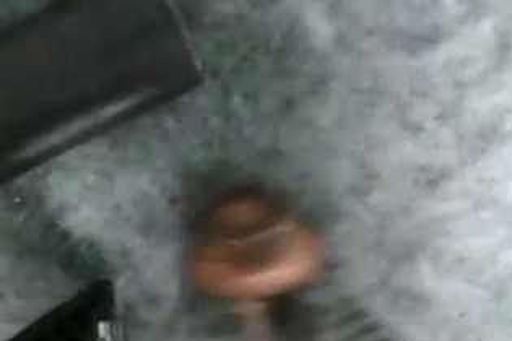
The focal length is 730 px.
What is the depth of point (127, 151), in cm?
10.6
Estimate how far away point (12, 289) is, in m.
0.112
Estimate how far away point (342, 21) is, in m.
0.103
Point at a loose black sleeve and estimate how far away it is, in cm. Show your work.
Position in the image: (56, 73)
Edge pixels: (26, 16), (87, 140)
Size in pixels = sqrt((87 - 26)^2 + (140 - 16)^2) = 138 px
Actual size: about 1.7 cm
Distance from the camera = focal length * actual size / size in pixels = 730 * 1.7 / 138 = 9.0 cm
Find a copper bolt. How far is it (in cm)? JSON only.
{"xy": [262, 294], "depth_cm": 10.8}
